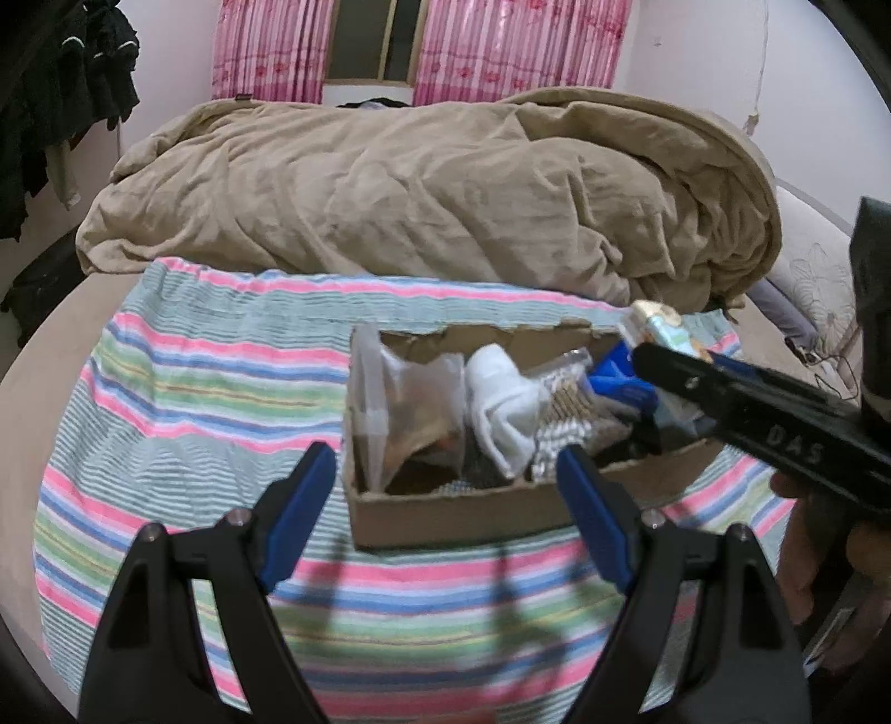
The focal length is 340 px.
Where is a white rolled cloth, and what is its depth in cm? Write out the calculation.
Pixel: (502, 407)
Opposite edges: (476, 438), (528, 379)
Apparent size = sqrt((528 - 476)**2 + (438 - 379)**2) = 79 px
Actual size ~ 4.0 cm
Distance = focal length * actual size / apparent size = 340 * 4.0 / 79 = 17.2 cm
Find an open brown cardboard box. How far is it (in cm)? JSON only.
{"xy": [474, 507], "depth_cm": 13.6}
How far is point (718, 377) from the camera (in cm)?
10.4
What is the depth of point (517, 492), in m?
0.13
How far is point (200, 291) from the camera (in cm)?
26.4
